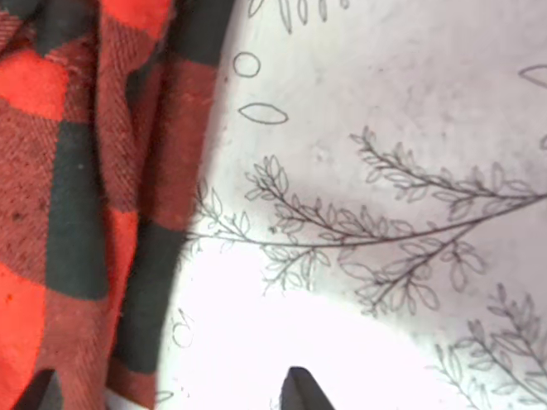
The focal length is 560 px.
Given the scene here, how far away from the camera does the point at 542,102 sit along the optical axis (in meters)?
0.116

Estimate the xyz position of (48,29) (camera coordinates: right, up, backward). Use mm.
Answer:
(-47, 34, -107)

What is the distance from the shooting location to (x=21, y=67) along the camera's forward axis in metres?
0.108

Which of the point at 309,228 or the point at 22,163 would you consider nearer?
the point at 22,163

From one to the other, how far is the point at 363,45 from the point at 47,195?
0.074m

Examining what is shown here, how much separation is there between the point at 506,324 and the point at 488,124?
0.038 m

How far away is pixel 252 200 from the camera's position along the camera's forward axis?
0.446ft

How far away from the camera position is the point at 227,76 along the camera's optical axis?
129mm

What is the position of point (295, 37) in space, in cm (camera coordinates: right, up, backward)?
(0.4, 3.5, -12.3)

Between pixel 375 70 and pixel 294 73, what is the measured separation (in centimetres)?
1.7

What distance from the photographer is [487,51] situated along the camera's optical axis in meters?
0.116

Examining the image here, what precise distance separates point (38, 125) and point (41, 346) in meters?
0.047

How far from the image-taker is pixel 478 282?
0.128 metres

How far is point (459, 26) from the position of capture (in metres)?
0.115

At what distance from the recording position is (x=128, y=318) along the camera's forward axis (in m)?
0.145

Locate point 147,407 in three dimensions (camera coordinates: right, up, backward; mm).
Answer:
(-35, -49, -157)

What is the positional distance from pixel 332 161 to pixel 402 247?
2.2cm

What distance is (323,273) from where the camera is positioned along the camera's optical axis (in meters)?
0.136

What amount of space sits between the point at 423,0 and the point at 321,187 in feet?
0.142
